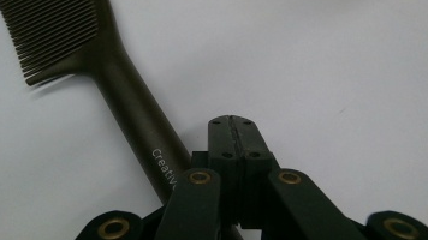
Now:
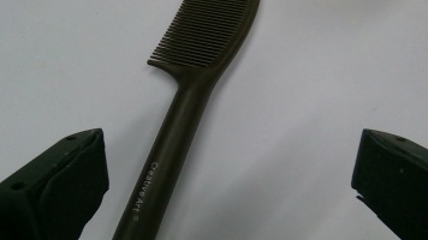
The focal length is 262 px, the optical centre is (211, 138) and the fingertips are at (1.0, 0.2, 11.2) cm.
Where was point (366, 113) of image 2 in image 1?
[332, 114]
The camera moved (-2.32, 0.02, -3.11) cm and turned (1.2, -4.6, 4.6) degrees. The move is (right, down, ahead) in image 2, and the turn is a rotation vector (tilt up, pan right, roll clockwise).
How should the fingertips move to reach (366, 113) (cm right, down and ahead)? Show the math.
Match in image 1: (332, 114)
Lens distortion: small
Without the rotation = (332, 114) rotated by (-1.2, 4.6, -4.6) degrees = (356, 108)
Shift in x = 356 - 366 = -10 px
Pixels from centre = 356 - 211 = 145 px
Depth = (focal length × move right - pixels from centre × move ahead) / shift = (262 × (-2.32) - 145 × (-3.11)) / (-10) = (-607.84 - (-450.95)) / (-10) = -156.89 / (-10) = 15.7 cm
Right of the camera = (x - centre x) × depth / focal length = (366 - 211) × 15.7 / 262 = 9.3 cm
Down from the camera = (y - centre y) × depth / focal length = (113 - 138) × 15.7 / 262 = -1.5 cm
Offset = (right, down, depth) - fingertips = (9.3, -1.5, 15.7) - (1.0, 0.2, 11.2) = (8.3, -1.7, 4.5) cm
Between the fingers? no
